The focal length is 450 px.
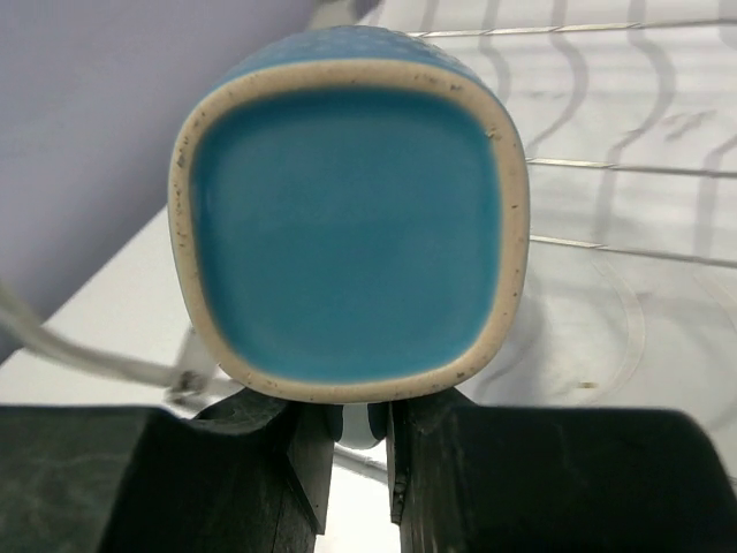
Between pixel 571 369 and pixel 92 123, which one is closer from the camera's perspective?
pixel 571 369

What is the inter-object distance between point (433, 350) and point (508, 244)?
0.79 inches

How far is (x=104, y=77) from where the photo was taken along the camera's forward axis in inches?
12.68

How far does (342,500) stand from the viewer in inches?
3.64

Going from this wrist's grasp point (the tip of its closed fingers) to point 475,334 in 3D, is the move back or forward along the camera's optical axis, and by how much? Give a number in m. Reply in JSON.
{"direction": "back", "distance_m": 0.079}

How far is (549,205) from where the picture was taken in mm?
264

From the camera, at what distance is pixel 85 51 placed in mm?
306

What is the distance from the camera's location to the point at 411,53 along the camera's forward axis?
0.208 feet

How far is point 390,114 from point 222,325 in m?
0.040

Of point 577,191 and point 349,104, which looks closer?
point 349,104

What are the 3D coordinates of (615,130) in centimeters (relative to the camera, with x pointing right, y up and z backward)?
(14.1, 8.5, -26.6)

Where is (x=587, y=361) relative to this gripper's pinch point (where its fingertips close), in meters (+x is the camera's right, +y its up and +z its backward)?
(0.112, -0.026, -0.080)

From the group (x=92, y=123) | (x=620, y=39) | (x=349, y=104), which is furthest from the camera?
(x=92, y=123)

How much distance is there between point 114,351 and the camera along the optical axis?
33.8 cm

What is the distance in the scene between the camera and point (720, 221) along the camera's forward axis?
0.754 feet

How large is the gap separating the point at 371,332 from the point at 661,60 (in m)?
0.298

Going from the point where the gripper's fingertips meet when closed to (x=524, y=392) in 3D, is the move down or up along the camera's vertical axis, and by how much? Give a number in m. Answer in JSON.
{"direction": "down", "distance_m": 0.042}

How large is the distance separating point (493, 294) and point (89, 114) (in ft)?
1.218

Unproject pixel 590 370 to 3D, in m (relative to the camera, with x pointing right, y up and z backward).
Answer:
(0.107, -0.048, -0.227)

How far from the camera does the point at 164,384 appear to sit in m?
0.218

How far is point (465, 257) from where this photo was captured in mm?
67

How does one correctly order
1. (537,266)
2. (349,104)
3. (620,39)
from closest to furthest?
1. (349,104)
2. (537,266)
3. (620,39)

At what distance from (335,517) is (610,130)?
270mm

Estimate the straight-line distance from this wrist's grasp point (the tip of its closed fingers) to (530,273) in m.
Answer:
0.140

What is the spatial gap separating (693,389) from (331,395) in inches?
8.26

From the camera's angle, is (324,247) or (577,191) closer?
(324,247)

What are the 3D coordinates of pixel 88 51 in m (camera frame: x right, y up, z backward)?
(-0.198, 0.153, -0.306)
